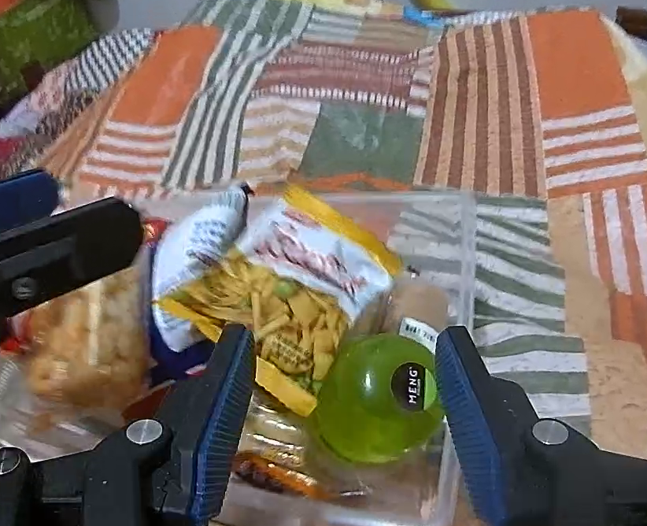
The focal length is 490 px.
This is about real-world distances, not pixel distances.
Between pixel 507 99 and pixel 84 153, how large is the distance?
51.4 cm

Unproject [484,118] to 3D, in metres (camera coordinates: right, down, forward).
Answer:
(0.167, -0.148, 0.468)

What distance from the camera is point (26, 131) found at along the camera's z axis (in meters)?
0.91

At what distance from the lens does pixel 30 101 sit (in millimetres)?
1025

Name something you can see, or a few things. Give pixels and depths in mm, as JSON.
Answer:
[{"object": "quilt", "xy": [512, 110], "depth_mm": 462}, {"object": "bin", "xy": [404, 503], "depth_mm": 187}]

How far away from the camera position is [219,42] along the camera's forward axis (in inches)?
24.14

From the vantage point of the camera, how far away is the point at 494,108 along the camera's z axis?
470 mm

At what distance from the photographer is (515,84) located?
0.48 meters

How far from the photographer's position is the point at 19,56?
4.041ft

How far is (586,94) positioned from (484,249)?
252 millimetres

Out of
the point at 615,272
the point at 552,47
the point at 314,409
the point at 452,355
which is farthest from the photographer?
the point at 552,47

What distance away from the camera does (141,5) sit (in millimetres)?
1481

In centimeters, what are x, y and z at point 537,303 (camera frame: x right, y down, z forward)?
(13.1, 2.7, 28.0)

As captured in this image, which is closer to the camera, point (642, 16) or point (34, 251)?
point (34, 251)

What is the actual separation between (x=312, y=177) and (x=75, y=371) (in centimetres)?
31.3

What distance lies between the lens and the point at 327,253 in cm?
18.3

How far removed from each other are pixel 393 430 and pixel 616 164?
0.35 metres

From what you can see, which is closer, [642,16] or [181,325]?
[181,325]
